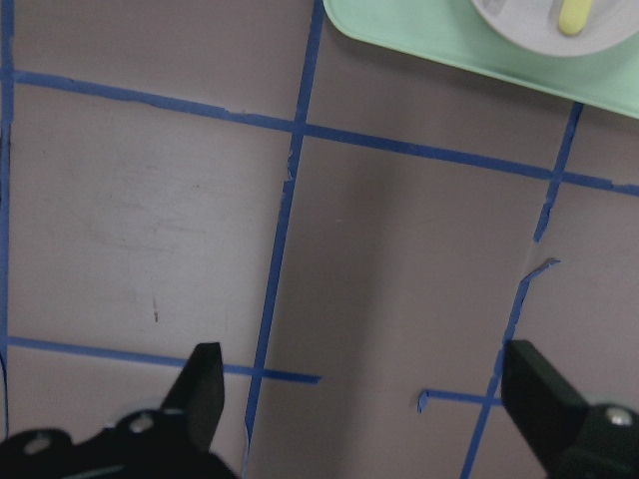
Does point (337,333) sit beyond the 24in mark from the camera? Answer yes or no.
No.
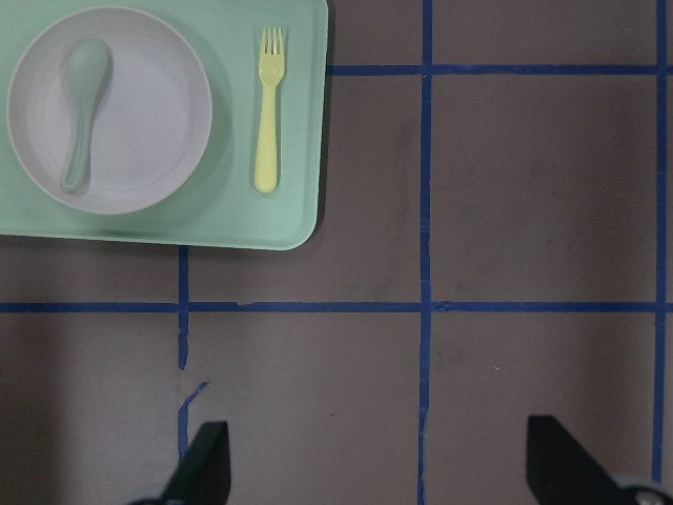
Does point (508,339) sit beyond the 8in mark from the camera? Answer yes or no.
Yes.
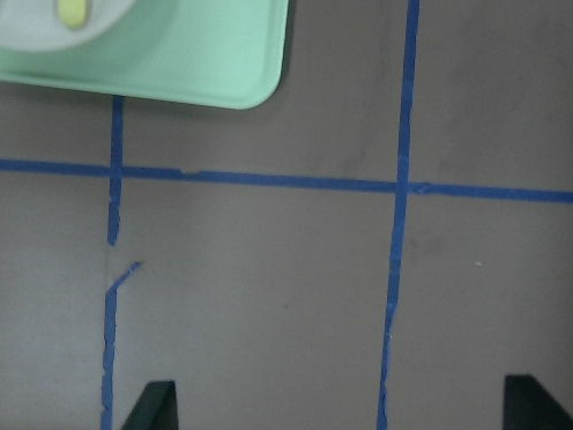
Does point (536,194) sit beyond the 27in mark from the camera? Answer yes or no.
No.
